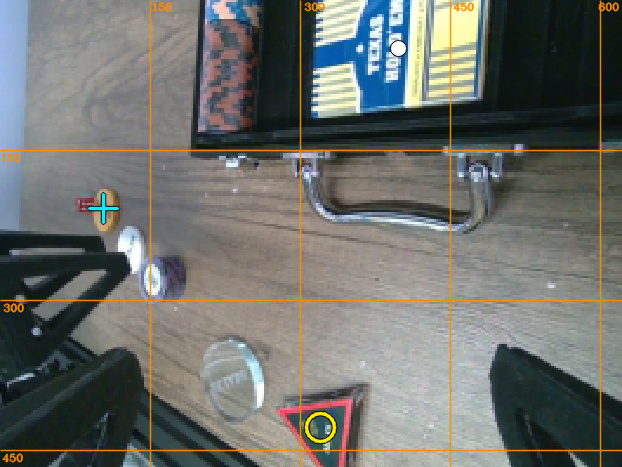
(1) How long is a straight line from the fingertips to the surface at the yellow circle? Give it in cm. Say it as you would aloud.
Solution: Sixteen centimetres
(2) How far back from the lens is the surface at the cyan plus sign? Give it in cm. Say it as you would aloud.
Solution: Forty-one centimetres
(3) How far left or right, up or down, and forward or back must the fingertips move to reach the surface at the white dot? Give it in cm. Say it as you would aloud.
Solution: Right by four centimetres; up by eight centimetres; forward by thirteen centimetres
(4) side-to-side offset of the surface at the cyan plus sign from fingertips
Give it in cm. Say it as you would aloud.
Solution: Left by twenty-three centimetres
